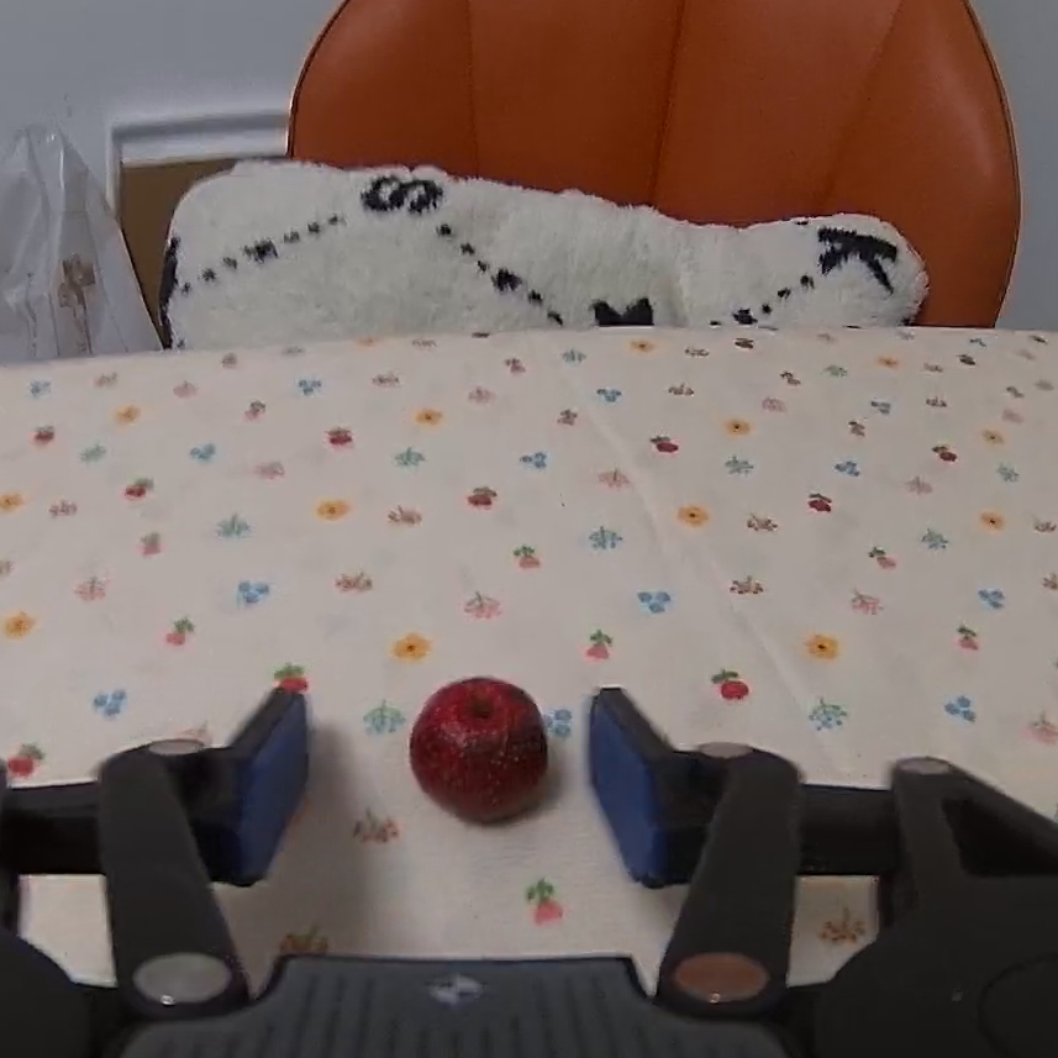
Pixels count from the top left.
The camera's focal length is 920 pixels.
Comparing the small red fruit at x=478, y=749 with the white fuzzy cushion at x=279, y=248, the object at greater depth is the white fuzzy cushion.
The width of the small red fruit at x=478, y=749 is 0.023 metres.
Going straight from the small red fruit at x=478, y=749 to the white fuzzy cushion at x=279, y=248 covers 0.440 metres.
